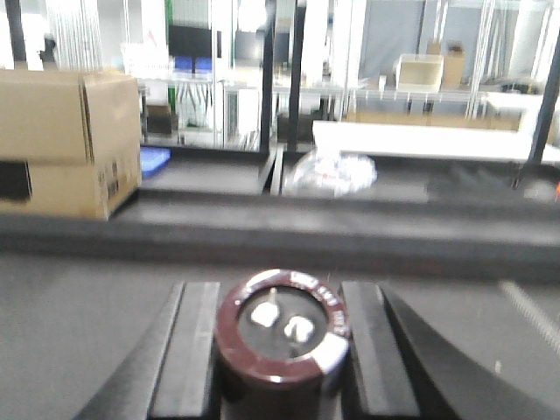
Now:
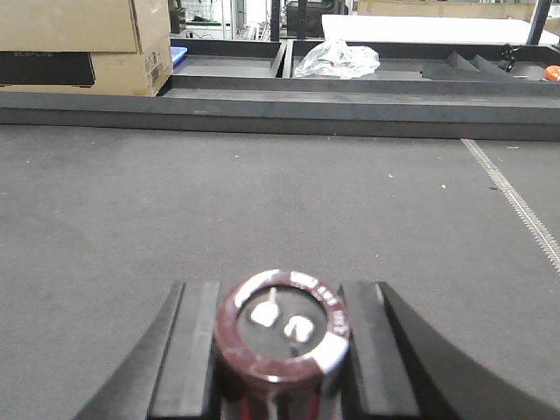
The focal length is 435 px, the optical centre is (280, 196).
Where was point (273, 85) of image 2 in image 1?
[259, 201]
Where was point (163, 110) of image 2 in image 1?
[113, 237]
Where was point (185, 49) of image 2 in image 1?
[168, 155]
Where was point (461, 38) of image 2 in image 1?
[459, 153]
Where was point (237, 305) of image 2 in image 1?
moved
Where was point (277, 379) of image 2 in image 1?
moved
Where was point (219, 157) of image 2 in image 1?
hidden
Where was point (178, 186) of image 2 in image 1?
[115, 351]
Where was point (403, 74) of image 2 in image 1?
[404, 189]
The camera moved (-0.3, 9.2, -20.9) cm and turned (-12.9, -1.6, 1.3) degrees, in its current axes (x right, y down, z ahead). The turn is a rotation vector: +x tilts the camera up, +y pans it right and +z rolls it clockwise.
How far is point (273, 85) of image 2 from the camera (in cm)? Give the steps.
Same point in image 1: (259, 201)
Lens distortion: small
With the camera's turn undone = (259, 201) rotated by (12.9, 1.6, -1.3) degrees = (270, 102)
Disparity in y = 102 - 85 = 17 px
Pixels from centre = 102 - 196 = -94 px
Depth = (focal length · move down - pixels from centre · move ahead) / disparity = (435 · 9.2 - (-94) · (-20.9)) / 17 = (4002 - 1964.6) / 17 = 2037.4 / 17 = 119.8 cm
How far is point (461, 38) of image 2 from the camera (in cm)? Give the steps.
Same point in image 1: (459, 153)
Lens distortion: small
With the camera's turn undone = (459, 153) rotated by (12.9, 1.6, -1.3) degrees = (481, 44)
Disparity in x = 481 - 461 = 20 px
Pixels from centre = 481 - 280 = 201 px
Depth = (focal length · move right - pixels from centre · move ahead) / disparity = (435 · (-0.3) - 201 · (-20.9)) / 20 = (-130.5 - (-4200.9)) / 20 = 4070.4 / 20 = 203.5 cm
